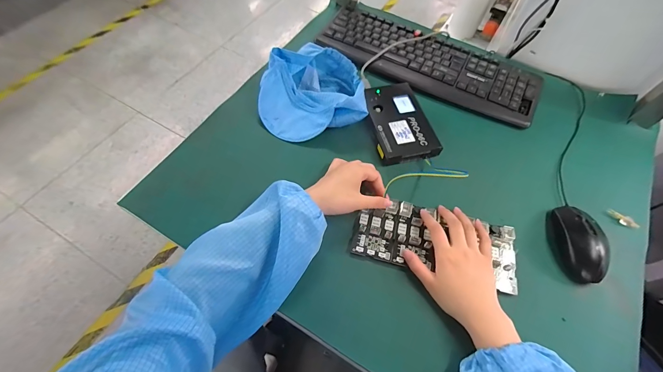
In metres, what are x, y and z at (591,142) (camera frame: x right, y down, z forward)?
(0.458, -0.077, 0.552)

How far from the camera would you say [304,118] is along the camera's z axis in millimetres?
543

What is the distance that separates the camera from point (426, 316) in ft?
1.306

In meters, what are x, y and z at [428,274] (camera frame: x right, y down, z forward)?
(0.126, 0.115, 0.406)

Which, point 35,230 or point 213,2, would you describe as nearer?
point 35,230

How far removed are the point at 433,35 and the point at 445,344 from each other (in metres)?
0.574

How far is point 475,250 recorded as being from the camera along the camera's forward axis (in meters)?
0.413

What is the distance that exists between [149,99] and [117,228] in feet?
2.097

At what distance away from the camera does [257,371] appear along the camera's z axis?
23.85 inches

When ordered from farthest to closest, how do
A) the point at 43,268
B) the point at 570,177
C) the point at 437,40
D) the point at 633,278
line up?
the point at 43,268 → the point at 437,40 → the point at 570,177 → the point at 633,278

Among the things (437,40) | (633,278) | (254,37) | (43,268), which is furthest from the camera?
(254,37)

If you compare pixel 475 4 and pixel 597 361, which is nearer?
pixel 597 361

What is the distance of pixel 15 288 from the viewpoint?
40.49 inches

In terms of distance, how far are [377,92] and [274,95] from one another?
18.1 cm

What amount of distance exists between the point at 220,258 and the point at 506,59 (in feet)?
2.220

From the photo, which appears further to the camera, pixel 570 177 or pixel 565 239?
pixel 570 177

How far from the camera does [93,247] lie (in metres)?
1.130

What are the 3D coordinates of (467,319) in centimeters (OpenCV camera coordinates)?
(16.3, 16.0, 37.6)

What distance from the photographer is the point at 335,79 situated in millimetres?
598

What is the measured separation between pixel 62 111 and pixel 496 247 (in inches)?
67.55

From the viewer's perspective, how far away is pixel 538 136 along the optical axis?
559 millimetres

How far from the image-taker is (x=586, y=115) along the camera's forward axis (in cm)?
58.6

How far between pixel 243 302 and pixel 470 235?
311 millimetres
